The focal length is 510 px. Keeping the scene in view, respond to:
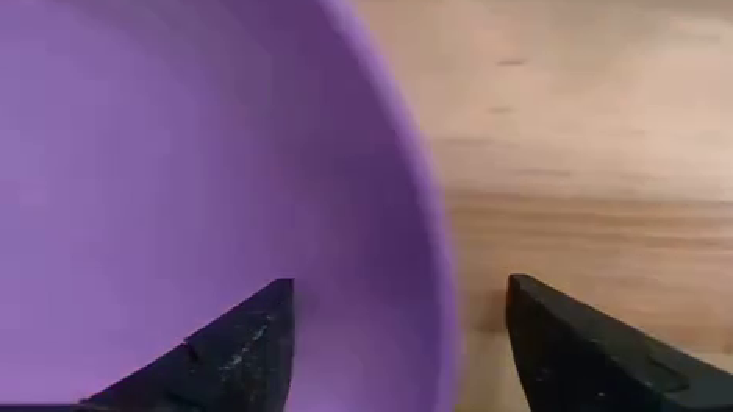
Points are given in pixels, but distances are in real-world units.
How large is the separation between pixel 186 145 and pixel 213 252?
0.025m

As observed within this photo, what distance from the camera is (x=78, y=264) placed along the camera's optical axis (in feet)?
0.383

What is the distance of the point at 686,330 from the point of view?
0.120 meters

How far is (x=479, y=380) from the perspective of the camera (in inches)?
4.87

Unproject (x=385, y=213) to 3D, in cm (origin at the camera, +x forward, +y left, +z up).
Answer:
(11.1, -0.4, -0.2)

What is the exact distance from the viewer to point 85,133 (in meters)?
0.109

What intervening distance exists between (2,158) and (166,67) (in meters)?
0.044

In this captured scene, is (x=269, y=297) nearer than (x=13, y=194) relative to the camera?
Yes

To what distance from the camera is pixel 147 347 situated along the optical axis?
4.70 inches

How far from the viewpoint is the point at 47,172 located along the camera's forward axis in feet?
0.365

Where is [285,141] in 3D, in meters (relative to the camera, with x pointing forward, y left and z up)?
(0.109, 0.018, 0.014)

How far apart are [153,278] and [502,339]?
0.273 feet

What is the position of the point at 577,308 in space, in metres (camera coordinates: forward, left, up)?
(0.088, -0.036, -0.018)

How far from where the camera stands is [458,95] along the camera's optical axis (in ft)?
0.354

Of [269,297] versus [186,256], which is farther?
[186,256]

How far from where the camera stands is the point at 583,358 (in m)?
0.076

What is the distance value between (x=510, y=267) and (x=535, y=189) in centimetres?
1.9

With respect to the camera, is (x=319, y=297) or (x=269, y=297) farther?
(x=319, y=297)

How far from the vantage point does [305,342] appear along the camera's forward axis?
119 millimetres

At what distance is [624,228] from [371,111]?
0.062 meters

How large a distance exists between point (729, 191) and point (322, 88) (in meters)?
0.091
